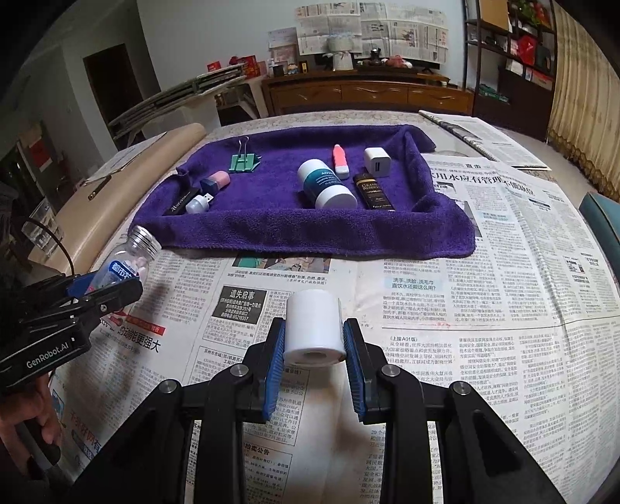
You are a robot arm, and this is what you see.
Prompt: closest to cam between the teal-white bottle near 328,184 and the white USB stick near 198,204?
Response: the teal-white bottle

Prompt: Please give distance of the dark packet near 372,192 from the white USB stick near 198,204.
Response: 0.192 metres

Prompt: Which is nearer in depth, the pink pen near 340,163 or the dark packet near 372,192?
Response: the dark packet

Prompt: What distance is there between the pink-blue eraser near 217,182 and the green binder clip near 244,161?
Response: 0.056 metres

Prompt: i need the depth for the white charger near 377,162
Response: 0.246 metres

